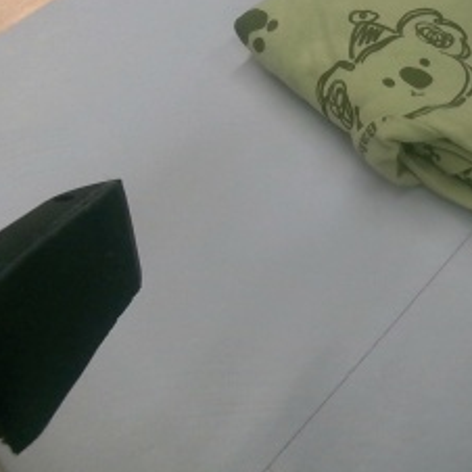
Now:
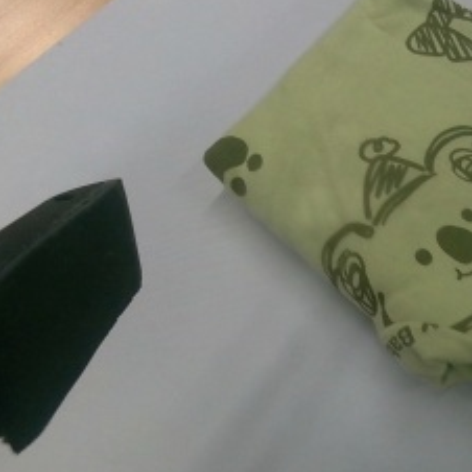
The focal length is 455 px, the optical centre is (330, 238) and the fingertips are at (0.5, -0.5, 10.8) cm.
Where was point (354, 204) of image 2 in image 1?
[342, 50]
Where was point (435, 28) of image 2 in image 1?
out of view
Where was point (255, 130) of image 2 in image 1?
[275, 4]
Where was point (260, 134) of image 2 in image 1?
[277, 6]
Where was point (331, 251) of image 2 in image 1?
[323, 83]
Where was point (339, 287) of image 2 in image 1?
[327, 111]
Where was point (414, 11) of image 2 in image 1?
out of view
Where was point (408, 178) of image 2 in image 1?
[383, 36]
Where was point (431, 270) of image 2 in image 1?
[393, 90]
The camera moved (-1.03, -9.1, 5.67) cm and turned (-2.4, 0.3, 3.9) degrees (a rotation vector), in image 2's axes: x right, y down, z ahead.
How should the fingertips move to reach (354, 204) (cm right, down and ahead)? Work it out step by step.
In image 1: (342, 50)
Lens distortion: small
Without the rotation = (342, 50) rotated by (2.4, -0.3, -3.9) degrees = (326, 27)
Shift in y = 27 − 204 = -177 px
Pixels from centre = 27 − 238 = -211 px
Depth = (focal length × move down − pixels from centre × move ahead) / shift = (455 × (-9.1) − (-211) × 5.67) / (-177) = (-4140.5 − (-1196.37)) / (-177) = -2944.13 / (-177) = 16.6 cm
Right of the camera = (x − centre x) × depth / focal length = (354 − 330) × 16.6 / 455 = 0.9 cm
Down from the camera = (y − centre y) × depth / focal length = (204 − 238) × 16.6 / 455 = -1.2 cm
From the fingertips = (right, down, depth) − fingertips = (0.9, -1.2, 16.6) − (0.5, -0.5, 10.8) = (0.4, -0.7, 5.8) cm
Is that point where the fingertips would close? no
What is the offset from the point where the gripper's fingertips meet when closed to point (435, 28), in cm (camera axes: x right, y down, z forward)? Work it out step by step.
In image 1: out of view, so can't triangulate
Depth ≈ 19.5 cm
Right of the camera = (x − centre x) × depth / focal length = (435 − 330) × 19.5 / 455 = 4.5 cm
Down from the camera = (y − centre y) × depth / focal length = (28 − 238) × 19.5 / 455 = -9.0 cm
From the fingertips = (right, down, depth) − fingertips = (4.5, -9.0, 19.5) − (0.5, -0.5, 10.8) = (4.0, -8.5, 8.7) cm
Is that point where the fingertips would close? no
